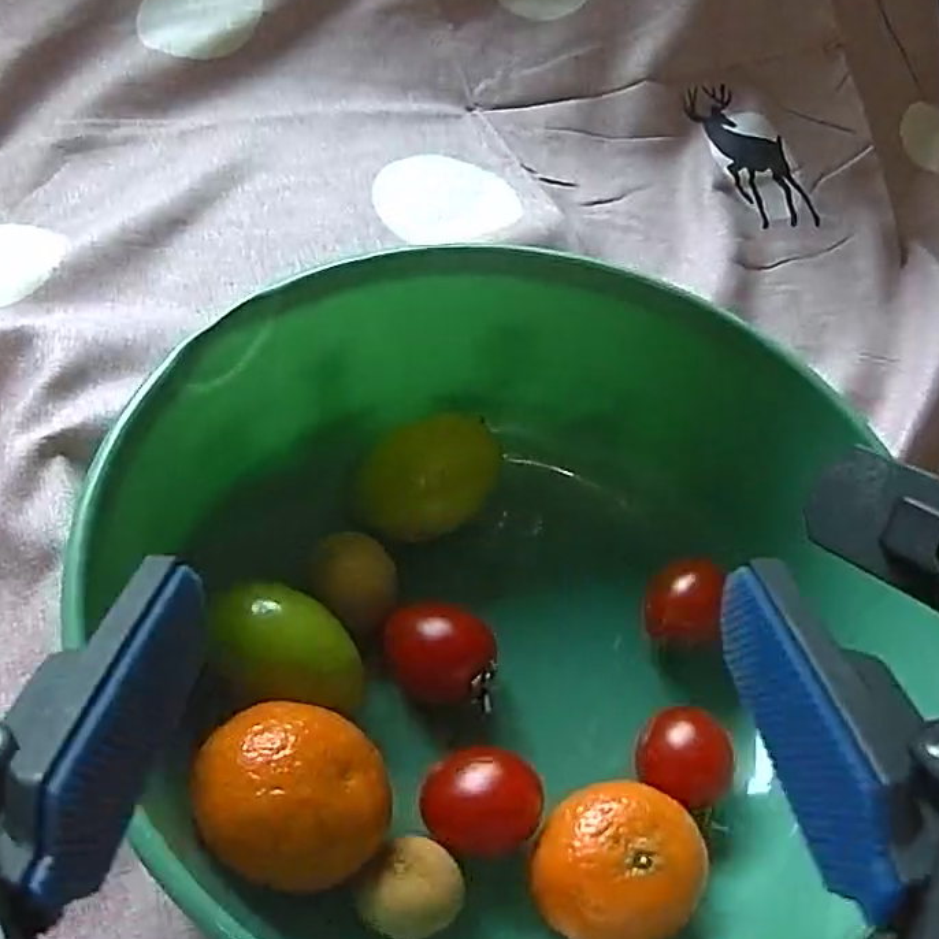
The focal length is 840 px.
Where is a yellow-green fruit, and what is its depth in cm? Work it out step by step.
Pixel: (429, 474)
Edge pixels: (355, 502), (499, 454)
Apparent size = √((499 − 355)² + (502 − 454)²) = 152 px
Real size ≈ 4.4 cm
Depth = focal length × real size / apparent size = 840 × 4.4 / 152 = 24.3 cm
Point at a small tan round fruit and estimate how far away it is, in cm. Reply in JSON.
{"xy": [405, 894], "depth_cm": 15.9}
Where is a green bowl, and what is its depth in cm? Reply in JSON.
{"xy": [657, 430], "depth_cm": 25.6}
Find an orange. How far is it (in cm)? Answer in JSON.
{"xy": [292, 801], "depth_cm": 15.3}
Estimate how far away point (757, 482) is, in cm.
23.8
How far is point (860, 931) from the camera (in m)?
0.117
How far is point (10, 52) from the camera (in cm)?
34.3
